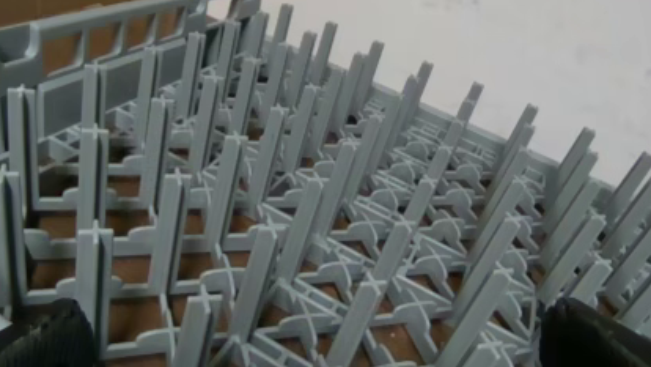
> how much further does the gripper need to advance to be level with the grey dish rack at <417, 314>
0.164 metres
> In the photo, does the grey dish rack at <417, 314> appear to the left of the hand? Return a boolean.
false
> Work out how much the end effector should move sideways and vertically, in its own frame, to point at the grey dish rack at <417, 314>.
0.065 metres right and 0.156 metres down
